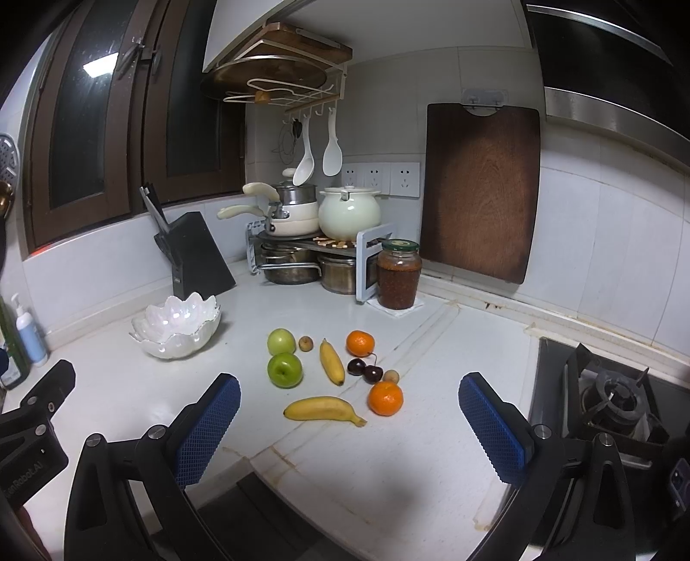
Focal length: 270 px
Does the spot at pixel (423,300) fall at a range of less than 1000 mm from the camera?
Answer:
Yes
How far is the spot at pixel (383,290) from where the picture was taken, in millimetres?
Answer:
587 mm
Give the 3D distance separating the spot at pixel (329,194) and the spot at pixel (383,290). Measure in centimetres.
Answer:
26.2 cm
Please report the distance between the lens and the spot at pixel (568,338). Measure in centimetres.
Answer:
44.8 cm
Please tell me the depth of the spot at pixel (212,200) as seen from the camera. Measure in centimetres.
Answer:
68.4 cm
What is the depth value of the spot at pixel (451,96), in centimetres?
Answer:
45.7 cm
